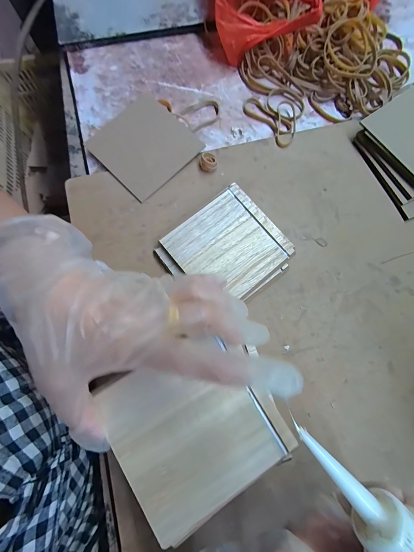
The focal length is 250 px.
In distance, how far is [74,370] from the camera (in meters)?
0.152

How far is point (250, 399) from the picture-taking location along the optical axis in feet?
0.591

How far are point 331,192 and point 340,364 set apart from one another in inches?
8.01

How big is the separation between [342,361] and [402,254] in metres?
0.147

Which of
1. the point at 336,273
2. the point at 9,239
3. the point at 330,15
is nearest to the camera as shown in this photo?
the point at 9,239

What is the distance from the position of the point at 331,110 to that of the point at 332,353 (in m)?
0.321

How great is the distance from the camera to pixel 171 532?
0.162 metres

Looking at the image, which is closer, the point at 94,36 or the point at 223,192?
the point at 223,192

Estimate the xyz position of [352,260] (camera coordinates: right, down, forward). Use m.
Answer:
(0.169, -0.018, 0.296)

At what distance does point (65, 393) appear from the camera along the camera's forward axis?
154mm

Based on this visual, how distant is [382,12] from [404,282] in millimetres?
424

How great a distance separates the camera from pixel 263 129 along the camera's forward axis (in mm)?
338

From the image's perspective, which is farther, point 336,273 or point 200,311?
point 336,273

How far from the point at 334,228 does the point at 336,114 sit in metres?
0.170

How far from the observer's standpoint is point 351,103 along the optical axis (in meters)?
0.342

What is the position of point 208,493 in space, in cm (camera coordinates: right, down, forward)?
(0.1, 14.3, 16.6)

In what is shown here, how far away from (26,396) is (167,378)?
0.111 metres

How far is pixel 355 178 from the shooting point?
1.048ft

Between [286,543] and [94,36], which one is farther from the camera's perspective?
[94,36]

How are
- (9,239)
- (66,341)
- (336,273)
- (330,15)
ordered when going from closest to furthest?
(66,341)
(9,239)
(336,273)
(330,15)

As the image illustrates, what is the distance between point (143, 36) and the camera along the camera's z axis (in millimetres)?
367

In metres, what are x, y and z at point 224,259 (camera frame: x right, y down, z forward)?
(0.019, -0.018, 0.274)

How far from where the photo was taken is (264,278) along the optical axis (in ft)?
0.899
